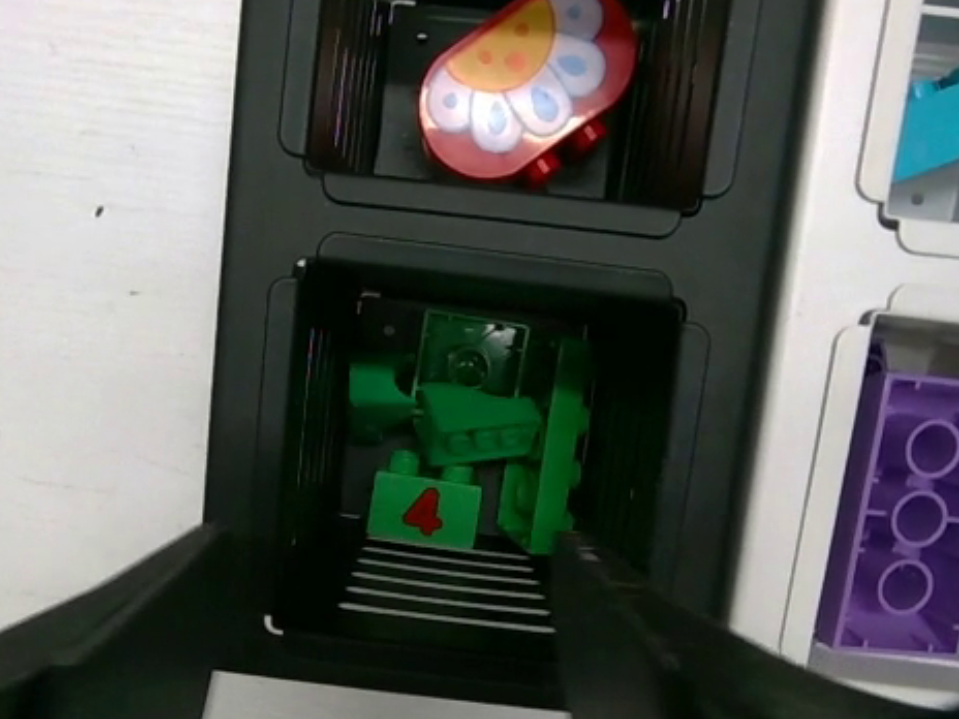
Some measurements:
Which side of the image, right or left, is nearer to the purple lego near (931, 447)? Right
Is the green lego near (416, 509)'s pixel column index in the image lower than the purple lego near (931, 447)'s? Yes
